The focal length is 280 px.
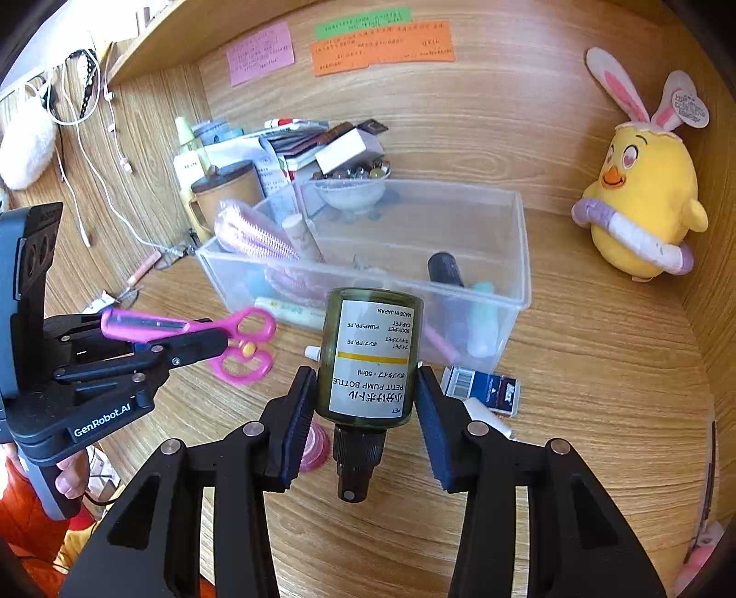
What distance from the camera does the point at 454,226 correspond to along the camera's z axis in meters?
0.276

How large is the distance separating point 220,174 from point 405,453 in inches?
13.98

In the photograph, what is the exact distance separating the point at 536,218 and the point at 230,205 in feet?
1.199

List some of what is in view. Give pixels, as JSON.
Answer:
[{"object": "orange-red sleeve", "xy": [23, 515]}]

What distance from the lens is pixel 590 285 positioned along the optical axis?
22.1 cm

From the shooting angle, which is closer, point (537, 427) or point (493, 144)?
point (537, 427)

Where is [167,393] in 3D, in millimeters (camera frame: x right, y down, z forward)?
(-178, 79, 207)

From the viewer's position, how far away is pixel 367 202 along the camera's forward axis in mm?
300

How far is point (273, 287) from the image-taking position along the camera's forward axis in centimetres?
21.7

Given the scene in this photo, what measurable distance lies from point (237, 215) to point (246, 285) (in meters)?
0.062

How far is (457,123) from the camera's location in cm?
31.1

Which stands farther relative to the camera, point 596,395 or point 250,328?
point 250,328

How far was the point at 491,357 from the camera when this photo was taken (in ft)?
0.547

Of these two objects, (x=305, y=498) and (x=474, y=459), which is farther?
(x=305, y=498)

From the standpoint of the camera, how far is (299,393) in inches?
3.85

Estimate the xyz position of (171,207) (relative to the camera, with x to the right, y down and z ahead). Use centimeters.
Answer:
(-35.3, -18.4, 42.0)

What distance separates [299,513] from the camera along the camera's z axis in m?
0.131

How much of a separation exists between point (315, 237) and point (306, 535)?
0.321 metres
